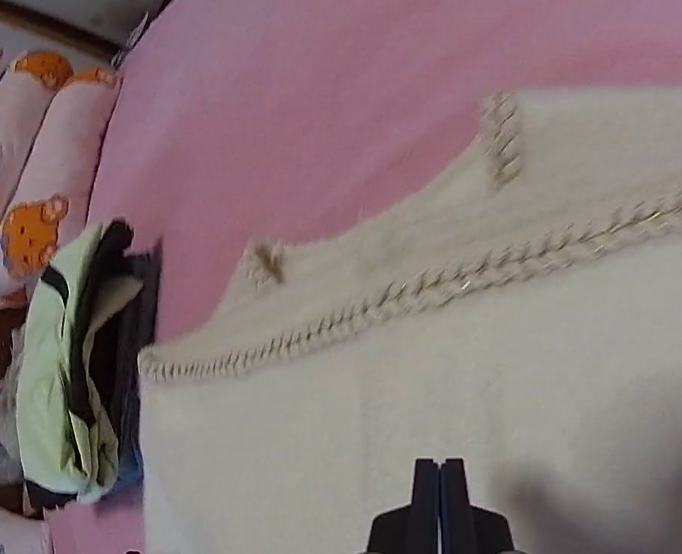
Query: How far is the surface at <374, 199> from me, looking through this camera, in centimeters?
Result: Roughly 27.2 cm
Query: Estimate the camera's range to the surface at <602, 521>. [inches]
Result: Roughly 5.1 in
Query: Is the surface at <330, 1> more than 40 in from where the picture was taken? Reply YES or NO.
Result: NO
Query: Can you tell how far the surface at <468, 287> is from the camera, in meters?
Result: Roughly 0.198 m
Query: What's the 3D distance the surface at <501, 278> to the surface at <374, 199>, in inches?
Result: Roughly 4.3 in
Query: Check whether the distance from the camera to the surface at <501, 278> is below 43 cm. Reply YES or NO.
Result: YES
